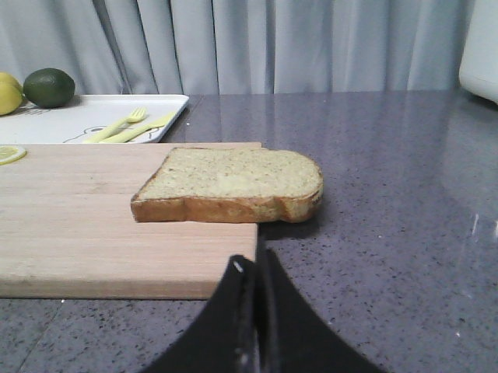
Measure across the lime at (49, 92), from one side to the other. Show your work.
Physical size ≈ 6.5 cm
Edge pixels: (49, 67), (49, 107)
Apparent size = 107 - 67 = 40 px
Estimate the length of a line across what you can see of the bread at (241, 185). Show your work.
Physical size ≈ 13.8 cm
Edge pixels: (145, 184), (322, 186)
Apparent size = √((322 - 145)² + (186 - 184)²) = 177 px
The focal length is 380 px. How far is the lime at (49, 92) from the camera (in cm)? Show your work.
Distance = focal length × physical size / apparent size = 380 × 6.5 / 40 = 61.8 cm
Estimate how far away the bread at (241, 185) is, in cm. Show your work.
Distance = focal length × physical size / apparent size = 380 × 13.8 / 177 = 29.6 cm
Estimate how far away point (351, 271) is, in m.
0.252
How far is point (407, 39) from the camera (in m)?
0.704
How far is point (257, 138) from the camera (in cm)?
50.5
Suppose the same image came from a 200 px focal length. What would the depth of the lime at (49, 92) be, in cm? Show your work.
Distance = focal length × physical size / apparent size = 200 × 6.5 / 40 = 32.5 cm
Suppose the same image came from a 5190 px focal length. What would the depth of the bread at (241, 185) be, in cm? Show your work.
Distance = focal length × physical size / apparent size = 5190 × 13.8 / 177 = 404.6 cm
